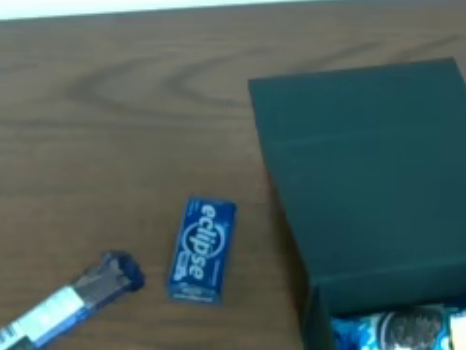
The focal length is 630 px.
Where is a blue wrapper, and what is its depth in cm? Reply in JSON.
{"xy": [205, 233], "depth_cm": 46.7}
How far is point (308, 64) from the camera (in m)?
0.592
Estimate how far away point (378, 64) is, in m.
0.595
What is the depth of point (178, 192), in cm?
51.2
